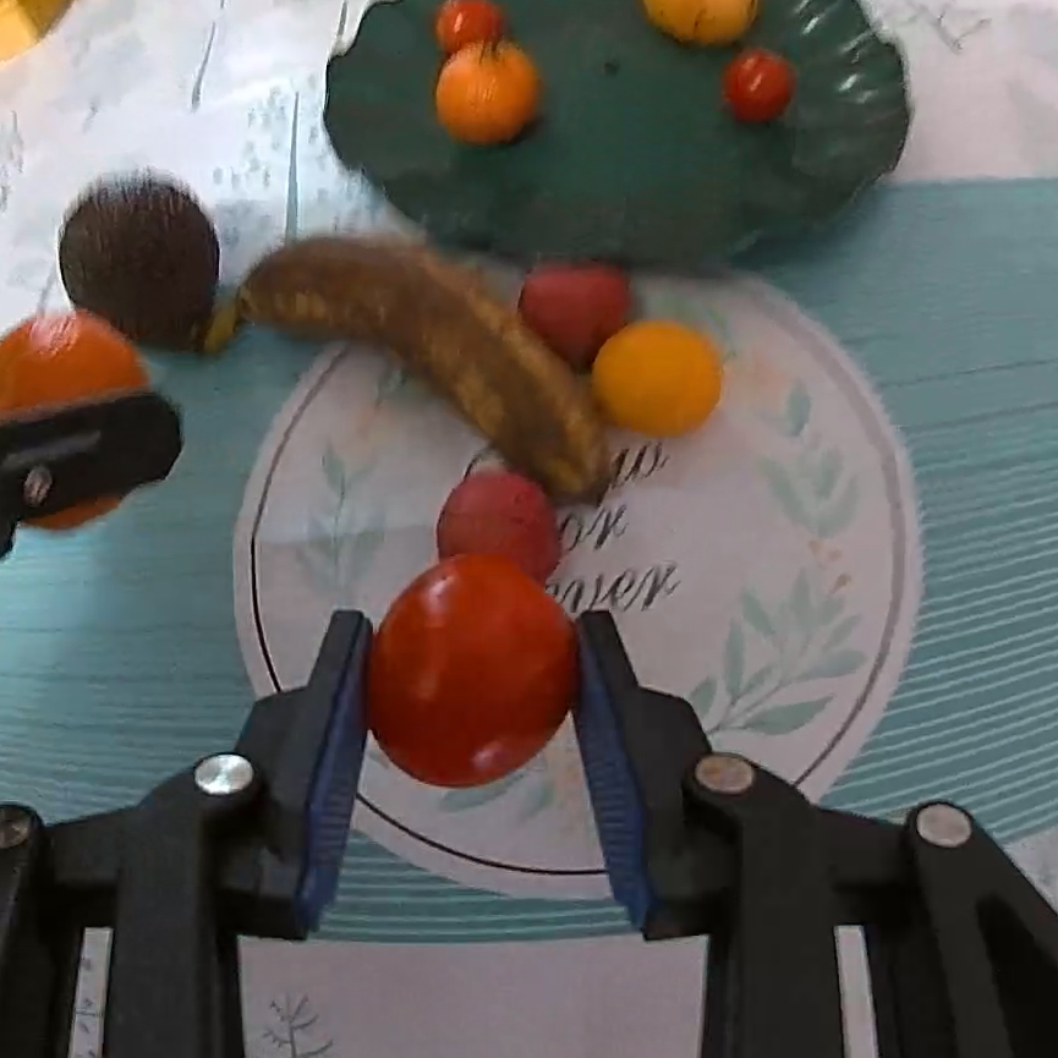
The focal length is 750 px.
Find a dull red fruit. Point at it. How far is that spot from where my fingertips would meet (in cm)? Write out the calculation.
Where the fingertips would meet: pixel (476, 642), depth ~ 12.9 cm
Dull red fruit: pixel (499, 520), depth ~ 18.2 cm
Forward = object depth - fingertip depth = 18.2 - 12.9 = 5.3 cm
Right of the fingertips ~ 0.6 cm
Down from the fingertips ~ -1.6 cm
Total distance = sqrt(forward**2 + right**2 + down**2) = sqrt(5.3**2 + 0.6**2 + (-1.6)**2) = 5.6 cm
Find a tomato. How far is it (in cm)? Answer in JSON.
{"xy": [475, 673], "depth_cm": 10.6}
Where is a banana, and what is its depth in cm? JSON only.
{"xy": [444, 349], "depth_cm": 20.9}
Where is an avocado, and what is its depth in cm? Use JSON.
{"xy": [138, 263], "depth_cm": 23.1}
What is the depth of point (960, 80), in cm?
26.5
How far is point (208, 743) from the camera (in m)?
0.20
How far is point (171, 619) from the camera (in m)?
0.22
